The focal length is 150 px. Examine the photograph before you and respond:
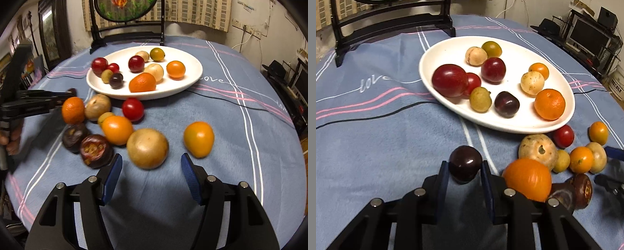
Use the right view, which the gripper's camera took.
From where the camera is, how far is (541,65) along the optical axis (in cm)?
22.3

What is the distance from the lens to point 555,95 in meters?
0.167

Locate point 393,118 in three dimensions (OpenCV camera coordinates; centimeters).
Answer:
(-9.4, -0.8, 16.3)

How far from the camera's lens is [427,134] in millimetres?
156

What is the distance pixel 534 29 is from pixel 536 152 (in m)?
1.353

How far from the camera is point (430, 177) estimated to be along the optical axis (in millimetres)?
94

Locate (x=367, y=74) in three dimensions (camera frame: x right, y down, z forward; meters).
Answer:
(-0.179, -0.091, 0.202)

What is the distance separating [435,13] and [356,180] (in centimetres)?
111.6

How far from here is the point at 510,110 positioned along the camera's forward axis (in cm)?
16.7

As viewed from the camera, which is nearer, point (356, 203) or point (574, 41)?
point (356, 203)

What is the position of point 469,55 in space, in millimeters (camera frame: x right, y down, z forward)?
(0, -119, 232)

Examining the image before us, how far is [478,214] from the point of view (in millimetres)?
113

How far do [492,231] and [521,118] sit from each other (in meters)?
0.139

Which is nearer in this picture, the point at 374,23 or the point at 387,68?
the point at 387,68

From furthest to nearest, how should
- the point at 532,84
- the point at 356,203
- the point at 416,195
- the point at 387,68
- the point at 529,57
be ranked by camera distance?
the point at 529,57 → the point at 387,68 → the point at 532,84 → the point at 356,203 → the point at 416,195

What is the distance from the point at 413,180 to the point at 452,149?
0.052 metres

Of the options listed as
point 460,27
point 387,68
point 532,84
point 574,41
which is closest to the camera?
point 532,84

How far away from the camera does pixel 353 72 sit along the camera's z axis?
0.702 ft

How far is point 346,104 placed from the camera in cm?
16.3

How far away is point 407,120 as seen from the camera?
0.532 feet

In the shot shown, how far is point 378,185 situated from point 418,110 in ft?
0.312

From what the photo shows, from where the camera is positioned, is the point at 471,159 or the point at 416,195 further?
the point at 471,159

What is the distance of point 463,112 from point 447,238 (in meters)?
0.117
